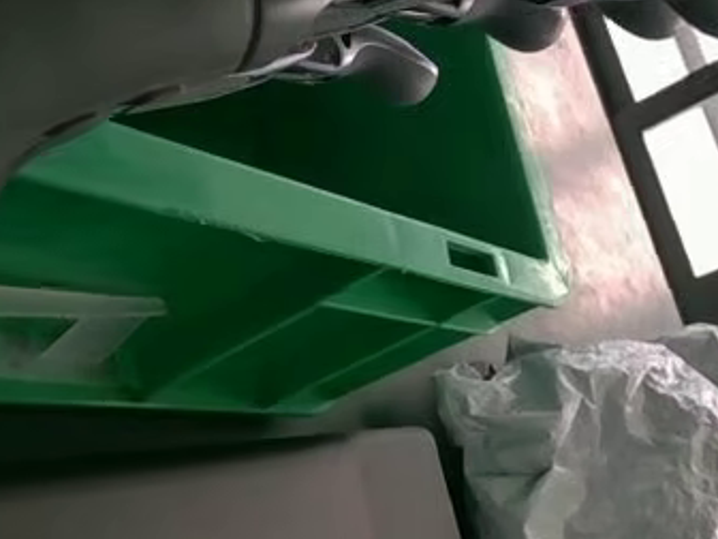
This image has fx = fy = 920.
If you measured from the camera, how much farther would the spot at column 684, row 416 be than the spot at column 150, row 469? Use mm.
Approximately 154 millimeters.
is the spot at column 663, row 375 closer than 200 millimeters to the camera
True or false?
False.
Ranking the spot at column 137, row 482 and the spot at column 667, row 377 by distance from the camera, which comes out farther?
The spot at column 667, row 377.
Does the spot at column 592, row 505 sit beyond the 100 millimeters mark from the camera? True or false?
True.
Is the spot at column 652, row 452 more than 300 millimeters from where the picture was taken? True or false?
True.
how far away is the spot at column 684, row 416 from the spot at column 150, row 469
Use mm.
Approximately 250 millimeters.
